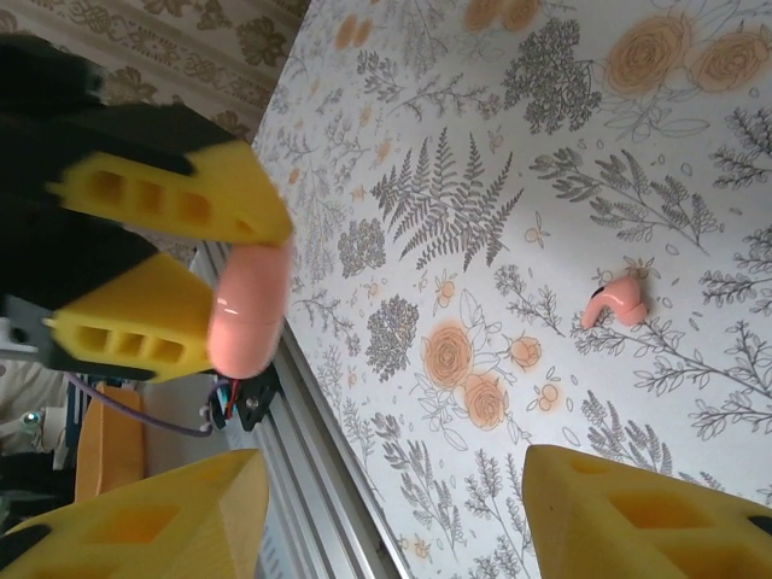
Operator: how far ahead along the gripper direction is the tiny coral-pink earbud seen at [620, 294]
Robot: roughly 11.6 cm
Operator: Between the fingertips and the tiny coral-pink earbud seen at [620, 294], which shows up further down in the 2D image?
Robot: the fingertips
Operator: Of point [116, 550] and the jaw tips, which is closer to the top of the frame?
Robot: the jaw tips
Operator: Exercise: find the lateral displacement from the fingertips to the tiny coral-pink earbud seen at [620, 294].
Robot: right by 10.2 cm
